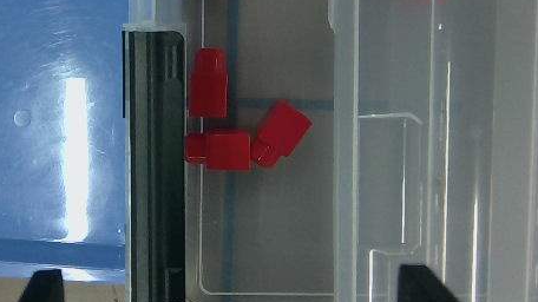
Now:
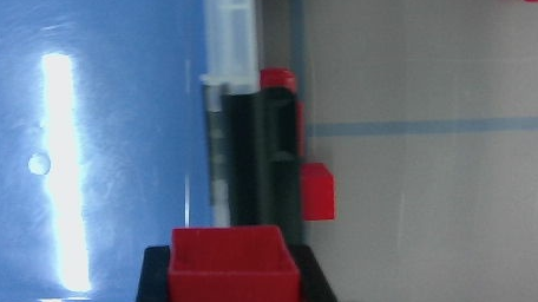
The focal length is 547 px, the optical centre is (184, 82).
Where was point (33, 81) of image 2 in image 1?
[23, 52]
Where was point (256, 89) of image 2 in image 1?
[154, 29]
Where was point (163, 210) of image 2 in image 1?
[119, 163]
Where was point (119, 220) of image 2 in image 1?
[83, 169]
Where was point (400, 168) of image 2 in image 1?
[314, 141]
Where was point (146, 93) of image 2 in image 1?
[111, 67]
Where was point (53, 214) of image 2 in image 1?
[30, 160]
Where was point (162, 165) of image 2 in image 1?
[120, 126]
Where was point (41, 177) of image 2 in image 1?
[23, 129]
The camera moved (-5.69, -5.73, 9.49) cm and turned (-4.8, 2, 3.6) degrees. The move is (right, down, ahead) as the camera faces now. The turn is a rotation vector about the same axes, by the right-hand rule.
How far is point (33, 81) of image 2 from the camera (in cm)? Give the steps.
Match in image 1: (23, 52)
Lens distortion: small
Without the rotation = (23, 52) rotated by (4.8, -2, -3.6) degrees = (-2, 16)
Disparity in y = 16 − 81 = -65 px
Pixels from centre = 16 − 82 = -66 px
Depth = (focal length × move down − pixels from centre × move ahead) ÷ disparity = (547 × (-5.73) − (-66) × 9.49) ÷ (-65) = (-3134.31 − (-626.34)) ÷ (-65) = -2507.97 ÷ (-65) = 38.6 cm
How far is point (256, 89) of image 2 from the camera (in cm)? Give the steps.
Match in image 1: (154, 29)
Lens distortion: small
Without the rotation = (154, 29) rotated by (4.8, -2, -3.6) degrees = (130, -15)
Disparity in x = 130 − 256 = -126 px
Pixels from centre = 130 − 184 = -54 px
Depth = (focal length × move right − pixels from centre × move ahead) ÷ disparity = (547 × (-5.69) − (-54) × 9.49) ÷ (-126) = (-3112.43 − (-512.46)) ÷ (-126) = -2599.97 ÷ (-126) = 20.6 cm
